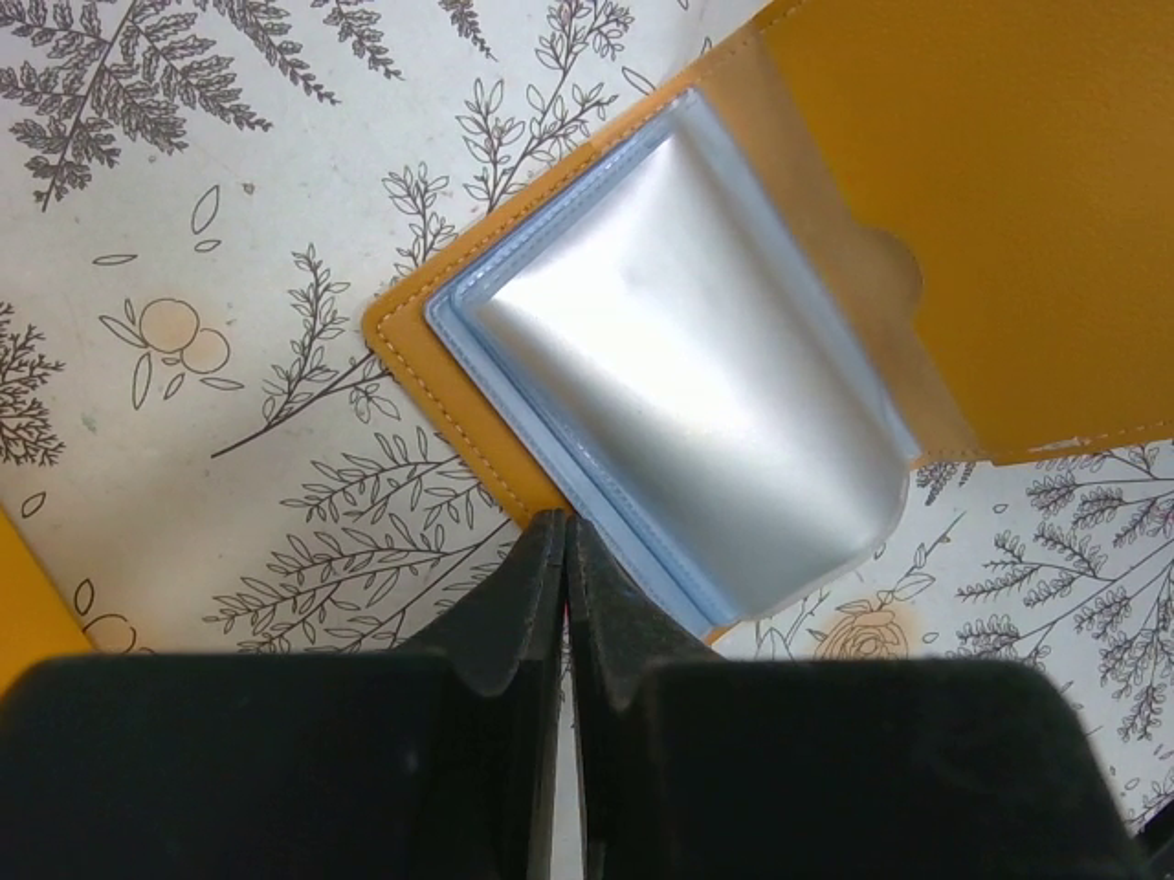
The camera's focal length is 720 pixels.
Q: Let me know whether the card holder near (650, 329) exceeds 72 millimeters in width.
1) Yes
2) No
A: 1
